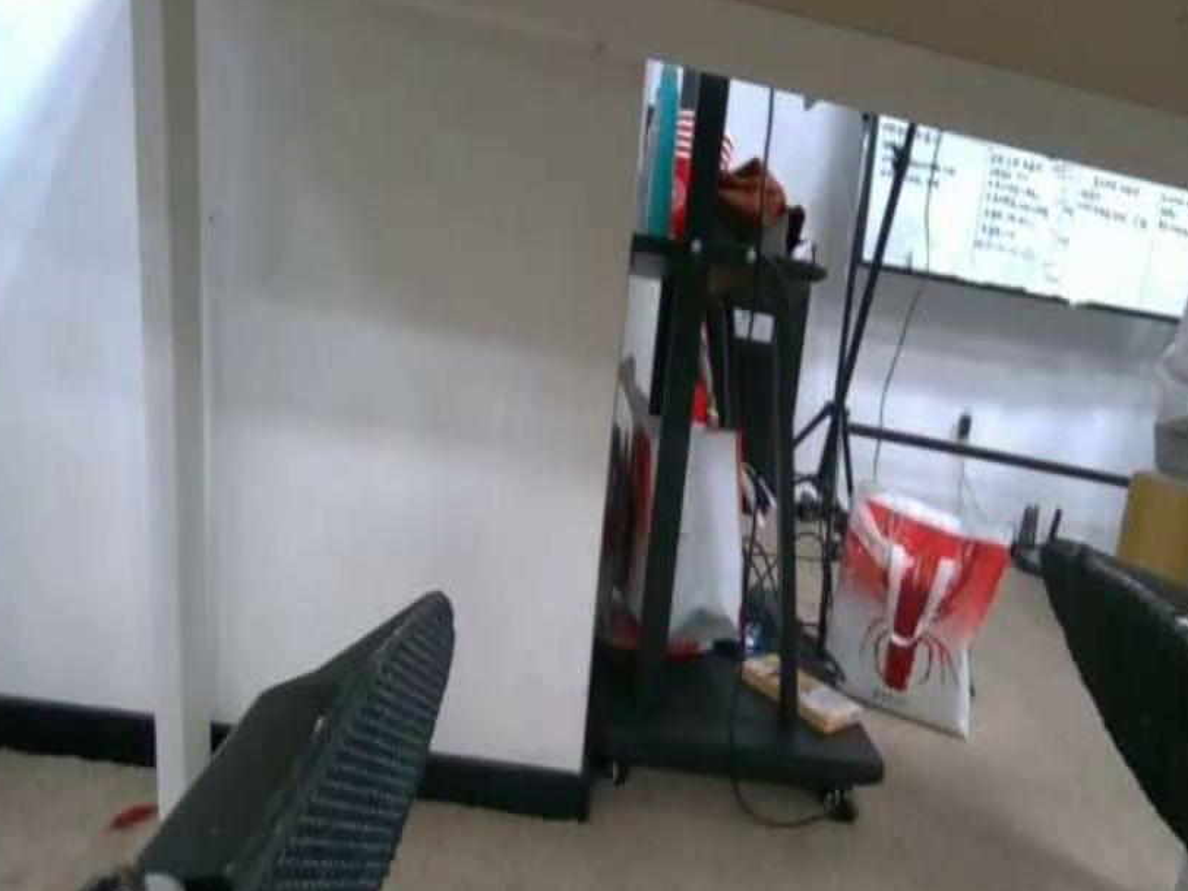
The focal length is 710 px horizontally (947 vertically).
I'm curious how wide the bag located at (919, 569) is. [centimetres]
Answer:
roughly 26.0 centimetres
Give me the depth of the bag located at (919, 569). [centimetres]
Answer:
130.9 centimetres, roughly.
